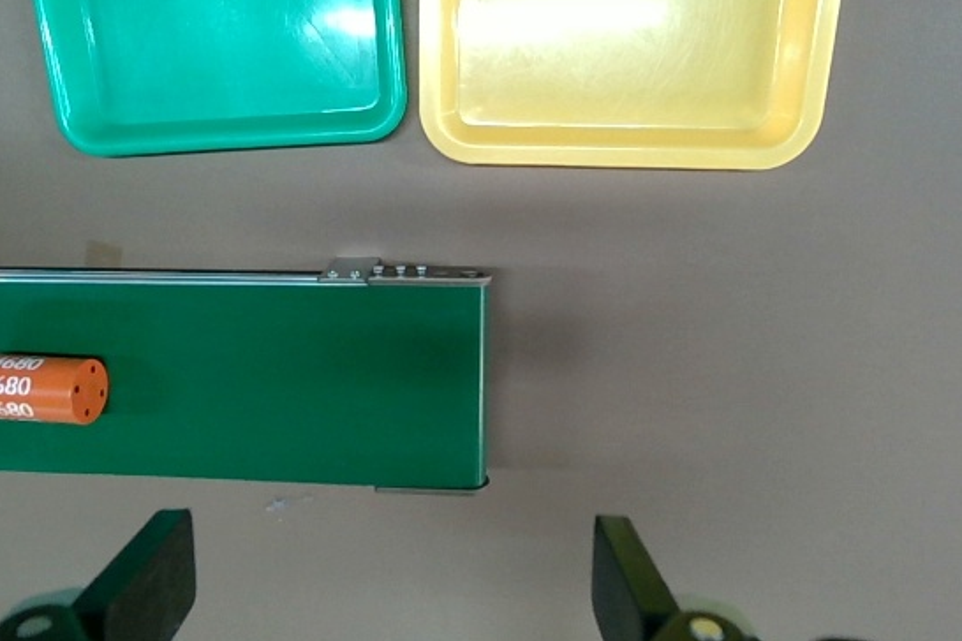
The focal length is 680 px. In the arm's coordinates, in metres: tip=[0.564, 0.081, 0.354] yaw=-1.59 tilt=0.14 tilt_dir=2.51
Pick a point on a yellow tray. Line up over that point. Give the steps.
Yellow tray: pixel (629, 13)
Going straight down, the gripper lands at: (462, 266)
Error right in the picture ≈ 0.113 m
Error up in the picture ≈ 0.166 m
Picture right, in the arm's axes = (cos(yaw), sin(yaw)) = (cos(-1.59), sin(-1.59)) = (-0.019, -1.000)
Picture up, in the arm's axes = (-sin(yaw), cos(yaw)) = (1.000, -0.019)
Move = error right · picture right + error up · picture up = 0.113 · (-0.019, -1.000) + 0.166 · (1.000, -0.019) = (0.164, -0.116) m
New position = tip + move = (0.564, 0.081) + (0.164, -0.116) = (0.728, -0.035) m
Length of the move = √(0.164² + (-0.116)²) = 0.201 m
Lined up already (within 0.02 m)? 0.201 ≥ 0.02, so no
